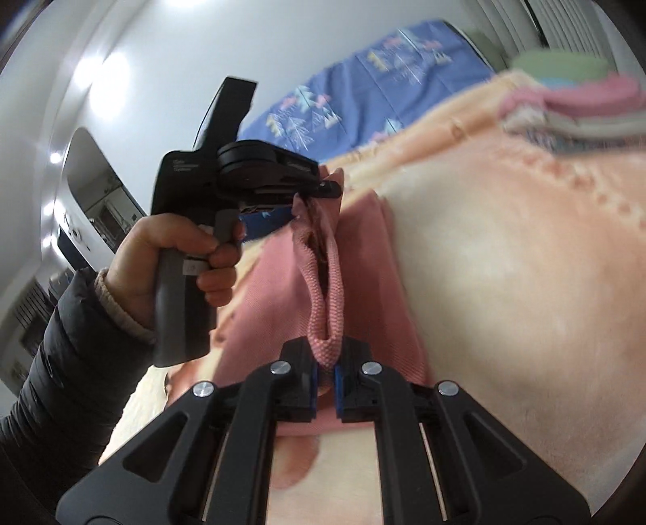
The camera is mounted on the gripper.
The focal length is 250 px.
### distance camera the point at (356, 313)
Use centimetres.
17.3

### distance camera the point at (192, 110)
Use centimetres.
123.4

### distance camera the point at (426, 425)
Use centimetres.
6.4

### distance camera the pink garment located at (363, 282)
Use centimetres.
19.2

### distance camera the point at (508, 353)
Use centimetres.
9.9

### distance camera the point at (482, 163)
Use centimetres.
23.1

